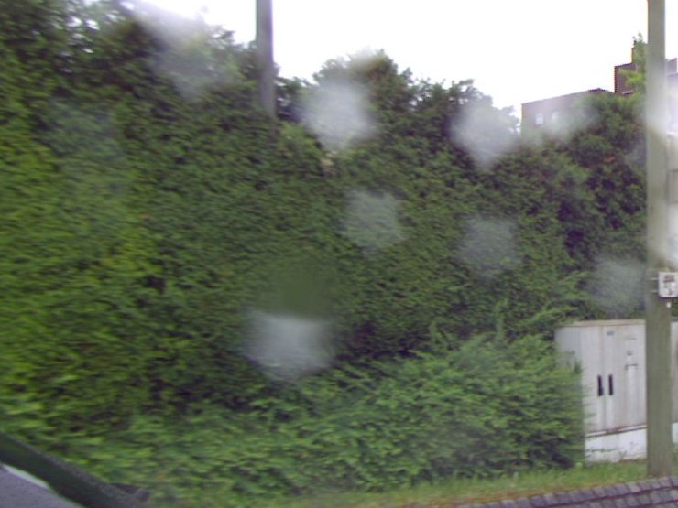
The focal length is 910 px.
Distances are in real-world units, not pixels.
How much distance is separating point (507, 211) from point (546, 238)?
0.53 metres

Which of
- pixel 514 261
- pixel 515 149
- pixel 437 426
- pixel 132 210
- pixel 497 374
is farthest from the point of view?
pixel 515 149

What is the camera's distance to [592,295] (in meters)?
9.68

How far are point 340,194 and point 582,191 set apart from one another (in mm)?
3492

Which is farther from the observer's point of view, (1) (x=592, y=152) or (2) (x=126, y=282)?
(1) (x=592, y=152)

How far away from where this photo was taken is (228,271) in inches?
263

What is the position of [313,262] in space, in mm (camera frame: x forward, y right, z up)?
(7230, -174, -68)

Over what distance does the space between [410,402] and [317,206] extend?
1.65 meters

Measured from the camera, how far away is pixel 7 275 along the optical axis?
18.8ft

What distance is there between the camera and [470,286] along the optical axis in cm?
833

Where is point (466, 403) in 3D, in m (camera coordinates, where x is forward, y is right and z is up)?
(7.26, 1.02, -1.15)

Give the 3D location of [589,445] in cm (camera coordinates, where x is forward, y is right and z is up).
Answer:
(849, 242, -178)

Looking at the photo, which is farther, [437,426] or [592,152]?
[592,152]

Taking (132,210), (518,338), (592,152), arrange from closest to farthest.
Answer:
(132,210) → (518,338) → (592,152)

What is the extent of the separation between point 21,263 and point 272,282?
175 centimetres

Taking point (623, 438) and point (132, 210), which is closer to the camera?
point (132, 210)

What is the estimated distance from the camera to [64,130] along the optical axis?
6.48 meters

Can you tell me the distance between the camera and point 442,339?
313 inches

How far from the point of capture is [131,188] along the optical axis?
6.55 metres

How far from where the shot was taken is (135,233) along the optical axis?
20.9ft

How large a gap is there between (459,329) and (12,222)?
391cm

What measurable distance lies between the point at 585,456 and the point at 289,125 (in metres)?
3.78

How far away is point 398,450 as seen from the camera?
6.89m
